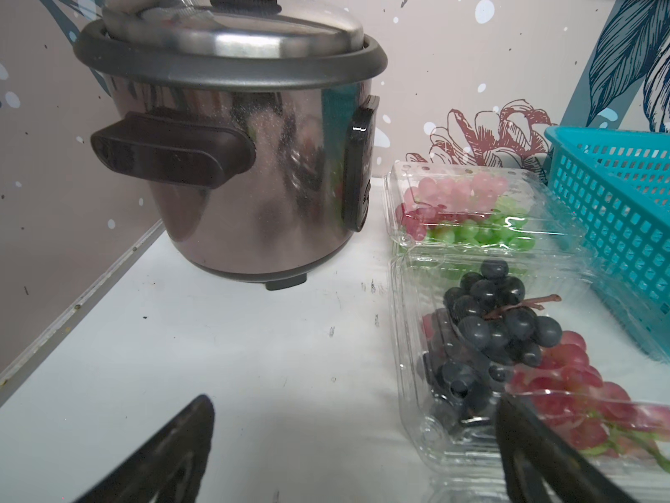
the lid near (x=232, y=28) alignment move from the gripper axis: Left by 0.061 meters / up by 0.116 meters
